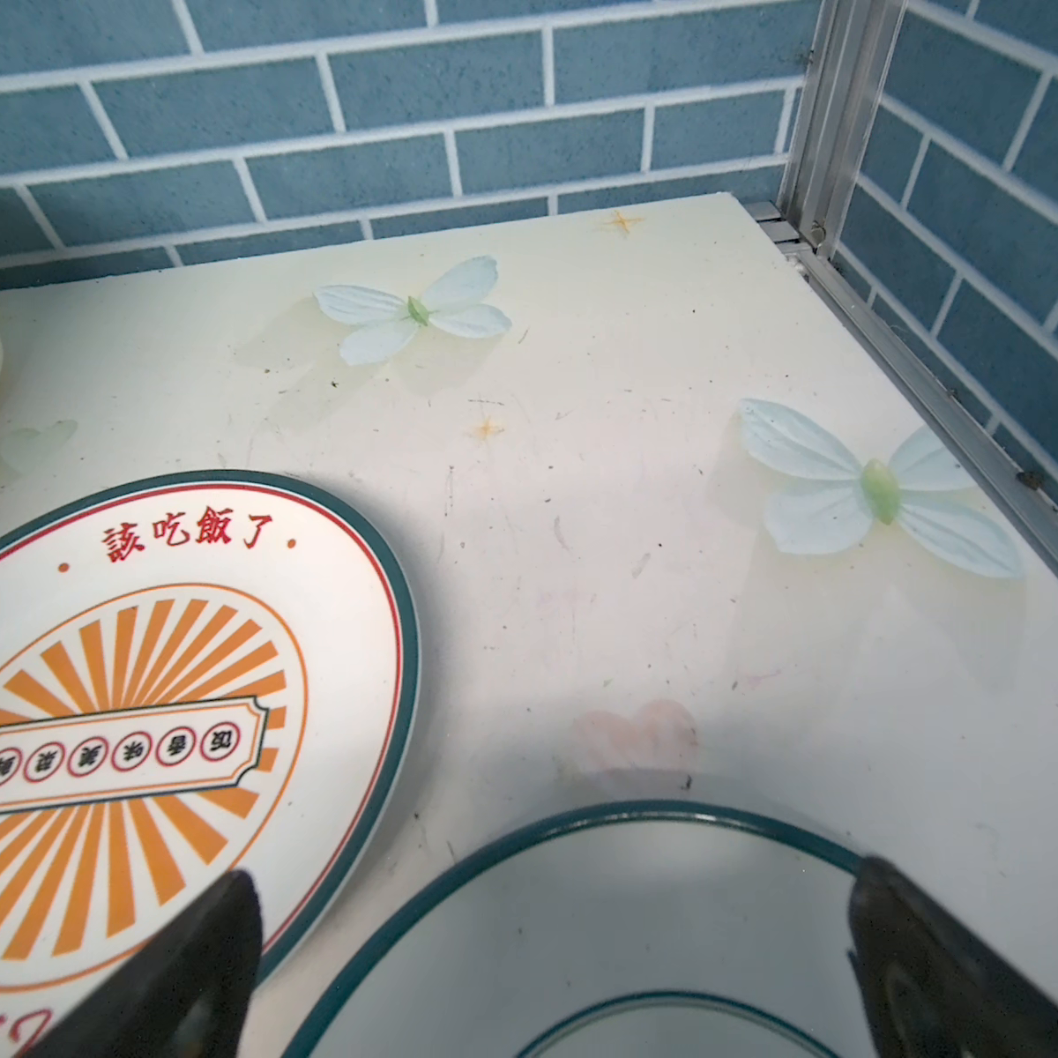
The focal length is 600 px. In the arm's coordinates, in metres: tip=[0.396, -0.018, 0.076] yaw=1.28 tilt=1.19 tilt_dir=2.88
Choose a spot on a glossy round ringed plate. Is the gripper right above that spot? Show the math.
Glossy round ringed plate: at (127, 714)
Spot straight below the gripper: (554, 962)
Offset right in the picture ≈ -0.132 m
Offset up in the picture ≈ 0.063 m
Picture right, in the arm's axes = (cos(yaw), sin(yaw)) = (cos(1.28), sin(1.28)) = (0.287, 0.958)
Picture up, in the arm's axes = (-sin(yaw), cos(yaw)) = (-0.958, 0.287)
Move = offset right · picture right + offset up · picture up = -0.132 · (0.287, 0.958) + 0.063 · (-0.958, 0.287) = (-0.098, -0.108) m
New position = tip + move = (0.396, -0.018) + (-0.098, -0.108) = (0.298, -0.126) m
Distance to move = √((-0.098)² + (-0.108)²) = 0.146 m
Lined up (within 0.02 m)? 0.146 ≥ 0.02, so no
